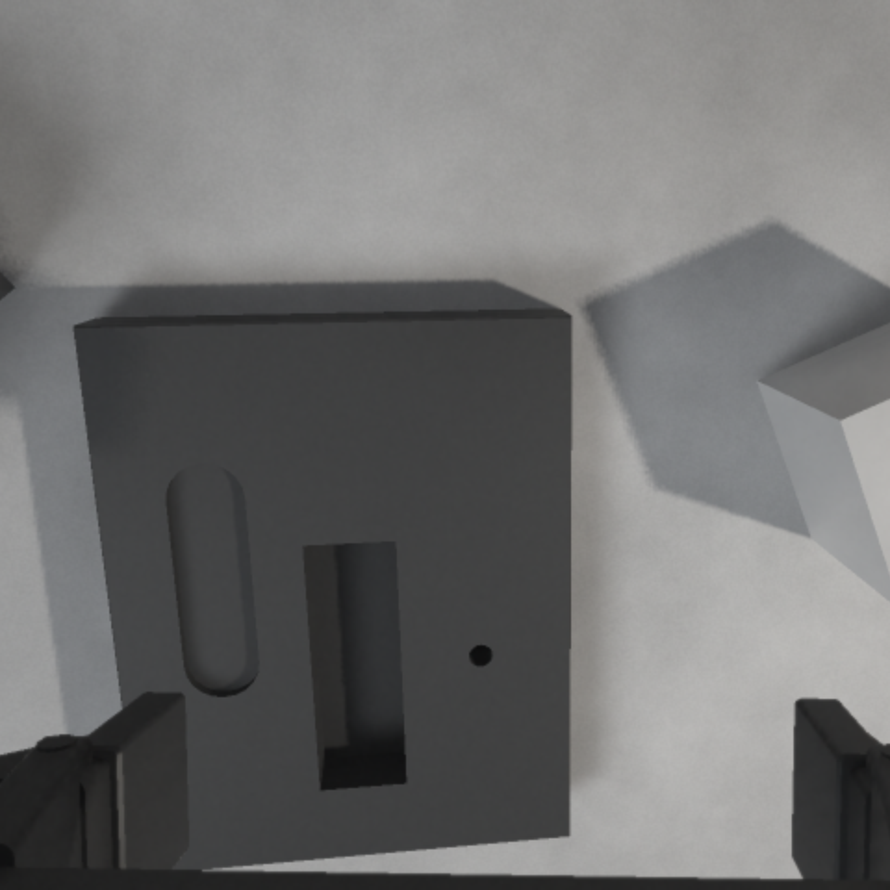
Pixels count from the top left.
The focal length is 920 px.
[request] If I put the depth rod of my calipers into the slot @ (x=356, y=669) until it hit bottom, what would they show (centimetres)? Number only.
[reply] 1.5
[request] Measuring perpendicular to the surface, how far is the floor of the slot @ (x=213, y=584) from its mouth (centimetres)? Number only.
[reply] 0.3
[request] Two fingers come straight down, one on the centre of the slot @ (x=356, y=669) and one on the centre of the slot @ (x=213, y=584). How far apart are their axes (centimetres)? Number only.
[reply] 4.2
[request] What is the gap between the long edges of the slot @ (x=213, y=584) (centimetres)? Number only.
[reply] 1.8
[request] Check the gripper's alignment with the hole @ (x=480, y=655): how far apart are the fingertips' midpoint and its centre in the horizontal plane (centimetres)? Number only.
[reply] 2.9
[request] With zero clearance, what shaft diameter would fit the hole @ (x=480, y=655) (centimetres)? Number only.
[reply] 0.6
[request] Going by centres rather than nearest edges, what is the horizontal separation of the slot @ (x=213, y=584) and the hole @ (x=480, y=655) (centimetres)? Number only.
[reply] 6.9
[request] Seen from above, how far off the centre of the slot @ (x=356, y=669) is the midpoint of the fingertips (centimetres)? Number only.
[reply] 4.0
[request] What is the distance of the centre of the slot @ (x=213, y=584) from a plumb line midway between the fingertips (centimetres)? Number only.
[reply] 5.9
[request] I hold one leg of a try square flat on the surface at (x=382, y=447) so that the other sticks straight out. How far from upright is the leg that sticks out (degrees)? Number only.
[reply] 0
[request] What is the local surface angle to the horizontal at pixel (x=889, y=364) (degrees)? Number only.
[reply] 90
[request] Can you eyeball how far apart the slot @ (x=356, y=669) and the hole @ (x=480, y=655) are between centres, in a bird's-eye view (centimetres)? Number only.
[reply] 3.2
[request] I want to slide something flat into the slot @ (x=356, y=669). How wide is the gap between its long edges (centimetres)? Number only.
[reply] 2.3
